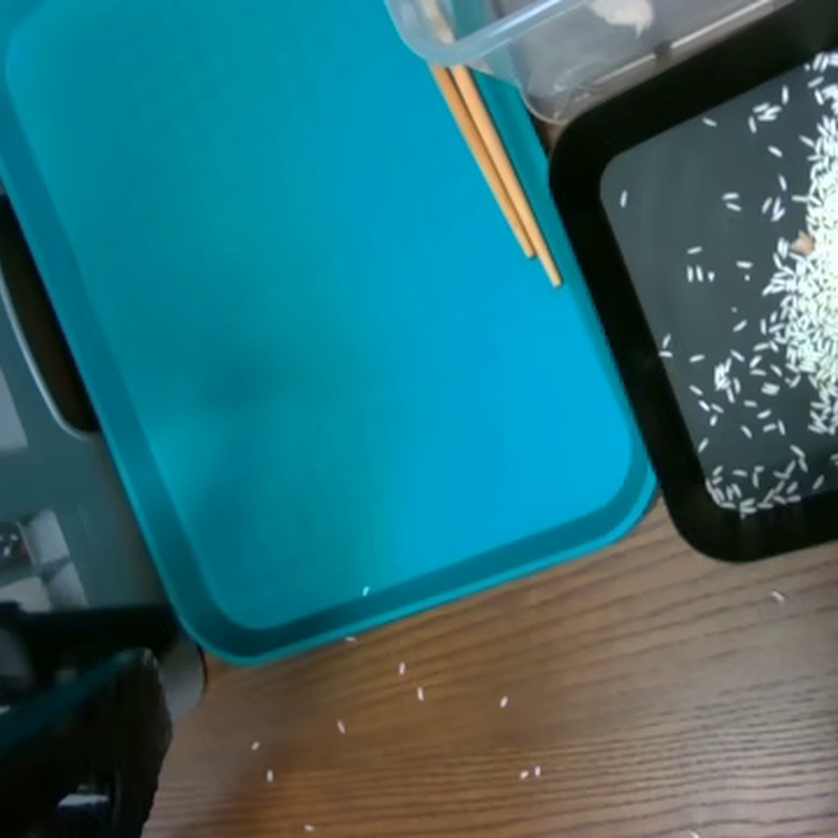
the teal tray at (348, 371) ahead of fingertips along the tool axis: 292 mm
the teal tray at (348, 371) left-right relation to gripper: left
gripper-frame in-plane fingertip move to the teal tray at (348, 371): left by 93 mm, down by 70 mm
